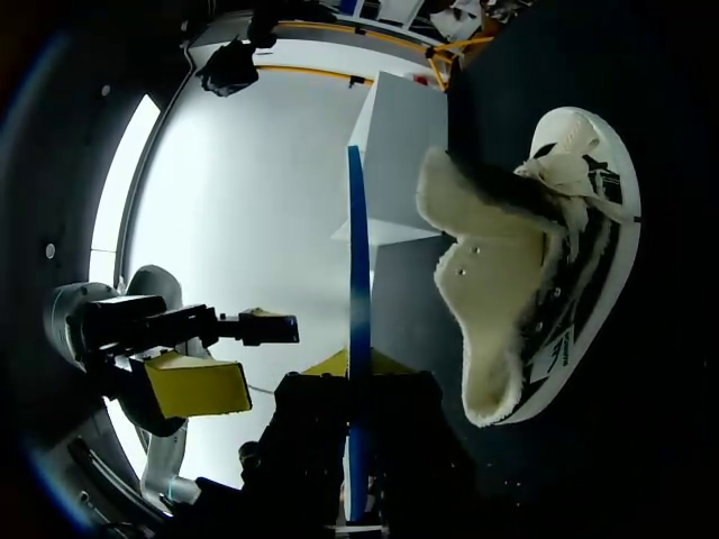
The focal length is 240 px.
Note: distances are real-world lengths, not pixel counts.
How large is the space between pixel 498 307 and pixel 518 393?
0.065m

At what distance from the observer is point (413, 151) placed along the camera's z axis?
340 mm

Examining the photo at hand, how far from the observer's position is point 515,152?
20.0 cm

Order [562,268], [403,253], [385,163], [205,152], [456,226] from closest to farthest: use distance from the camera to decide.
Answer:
[562,268] → [456,226] → [385,163] → [403,253] → [205,152]

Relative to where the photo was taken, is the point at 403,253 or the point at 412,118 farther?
the point at 403,253

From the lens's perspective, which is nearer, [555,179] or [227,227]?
[555,179]

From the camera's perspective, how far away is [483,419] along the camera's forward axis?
143 millimetres

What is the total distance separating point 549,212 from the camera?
0.086m

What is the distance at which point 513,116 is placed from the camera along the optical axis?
19.3cm

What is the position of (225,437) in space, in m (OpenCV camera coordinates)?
(-1.070, 1.341, 1.274)

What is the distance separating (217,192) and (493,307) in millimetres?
1714

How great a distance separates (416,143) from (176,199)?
1.729 meters

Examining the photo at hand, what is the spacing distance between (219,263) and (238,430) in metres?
1.276

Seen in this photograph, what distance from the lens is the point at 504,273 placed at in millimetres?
141

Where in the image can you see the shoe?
(573,281)

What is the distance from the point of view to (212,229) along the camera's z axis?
1360mm

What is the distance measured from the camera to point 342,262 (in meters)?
1.557

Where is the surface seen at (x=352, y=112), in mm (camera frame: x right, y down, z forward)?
(-71, -1195, 1561)
